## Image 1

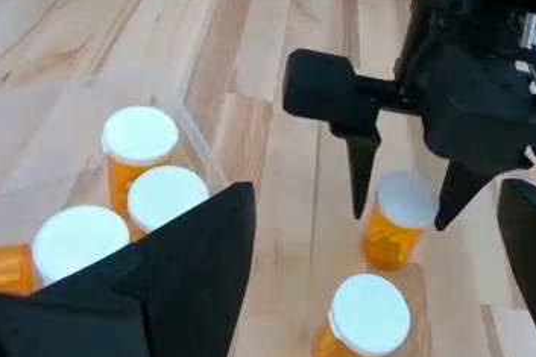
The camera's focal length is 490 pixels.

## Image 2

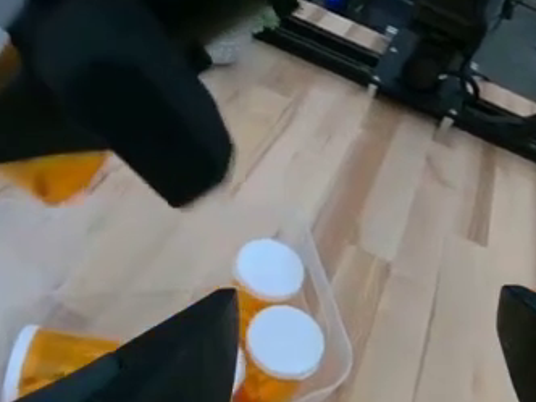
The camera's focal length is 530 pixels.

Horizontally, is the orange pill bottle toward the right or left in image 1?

right

